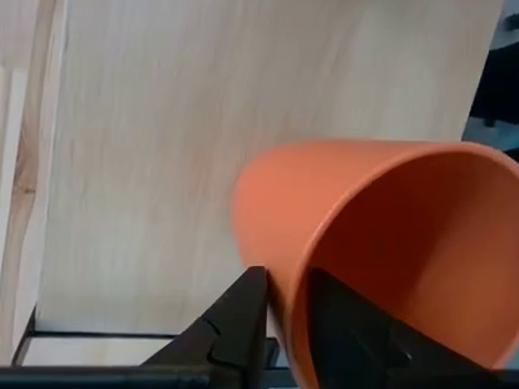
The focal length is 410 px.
Counting only the direction the gripper points, the orange cup located at (401, 259) is ahead of the jaw tips by 4.1 centimetres.
Measured sideways from the fingers, the position of the orange cup located at (401, 259) is 4.5 centimetres right.
